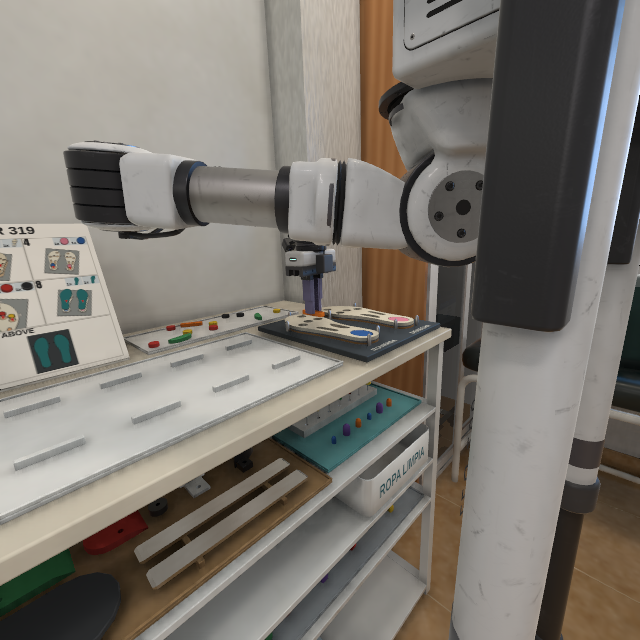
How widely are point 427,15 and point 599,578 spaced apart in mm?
1451

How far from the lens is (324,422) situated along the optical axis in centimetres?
73.6

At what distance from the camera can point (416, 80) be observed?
258 mm

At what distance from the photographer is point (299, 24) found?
36.04 inches

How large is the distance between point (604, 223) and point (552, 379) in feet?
0.23

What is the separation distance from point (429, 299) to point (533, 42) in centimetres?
104.6

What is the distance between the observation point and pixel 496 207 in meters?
0.13

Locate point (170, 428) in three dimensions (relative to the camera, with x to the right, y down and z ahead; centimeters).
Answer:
(-18.0, 13.0, 39.8)

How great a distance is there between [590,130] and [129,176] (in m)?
0.37

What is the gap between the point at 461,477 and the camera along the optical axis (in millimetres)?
1409

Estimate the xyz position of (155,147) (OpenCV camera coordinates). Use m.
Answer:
(-0.417, -0.438, 0.840)

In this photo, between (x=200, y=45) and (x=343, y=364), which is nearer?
(x=343, y=364)

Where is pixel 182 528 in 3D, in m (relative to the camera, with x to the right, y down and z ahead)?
(-0.196, 0.298, 0.473)

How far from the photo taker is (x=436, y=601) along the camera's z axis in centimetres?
94.3

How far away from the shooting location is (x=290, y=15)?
3.054 feet

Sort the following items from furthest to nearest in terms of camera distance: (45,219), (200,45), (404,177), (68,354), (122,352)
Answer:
(200,45) → (45,219) → (122,352) → (68,354) → (404,177)

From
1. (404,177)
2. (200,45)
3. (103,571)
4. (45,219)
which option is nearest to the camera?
(404,177)

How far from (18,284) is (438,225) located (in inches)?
27.74

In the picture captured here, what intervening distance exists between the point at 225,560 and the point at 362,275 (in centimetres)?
101.1

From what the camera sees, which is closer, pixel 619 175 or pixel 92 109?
pixel 619 175

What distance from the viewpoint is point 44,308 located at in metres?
0.60

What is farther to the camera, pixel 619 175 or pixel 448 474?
pixel 448 474

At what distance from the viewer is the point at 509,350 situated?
0.16 metres
